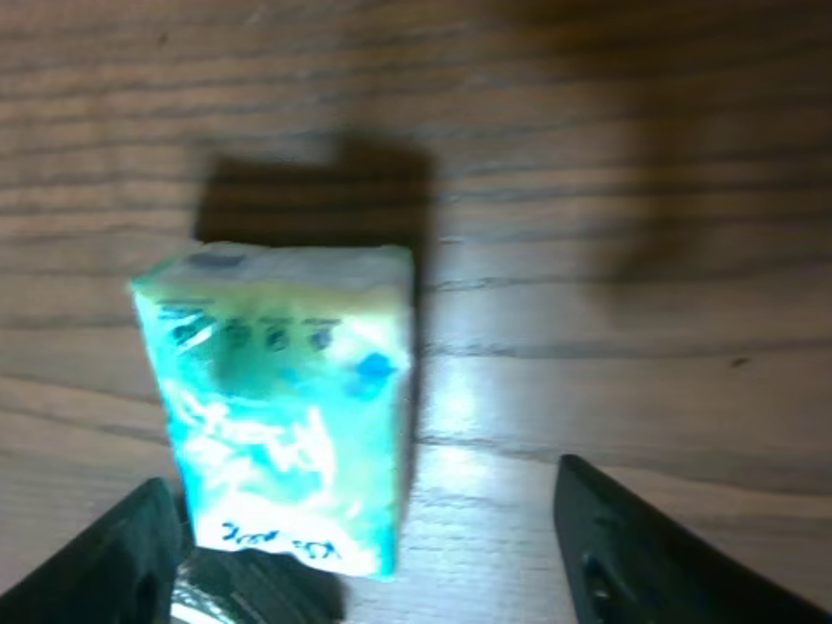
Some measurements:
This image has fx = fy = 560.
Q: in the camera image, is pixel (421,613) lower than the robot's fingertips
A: yes
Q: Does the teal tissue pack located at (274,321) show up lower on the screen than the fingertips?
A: no
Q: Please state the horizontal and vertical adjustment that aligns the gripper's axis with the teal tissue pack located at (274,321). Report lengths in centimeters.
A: left 1.2 and up 2.9
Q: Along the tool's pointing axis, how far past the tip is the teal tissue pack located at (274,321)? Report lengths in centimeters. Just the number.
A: 1.5
